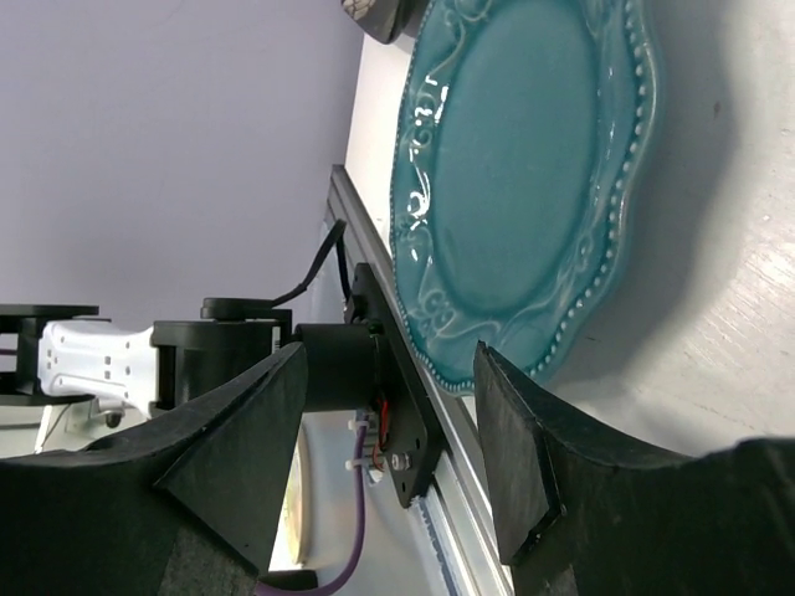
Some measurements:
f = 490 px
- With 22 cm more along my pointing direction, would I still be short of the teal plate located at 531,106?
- no
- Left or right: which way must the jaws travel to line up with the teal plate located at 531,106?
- right
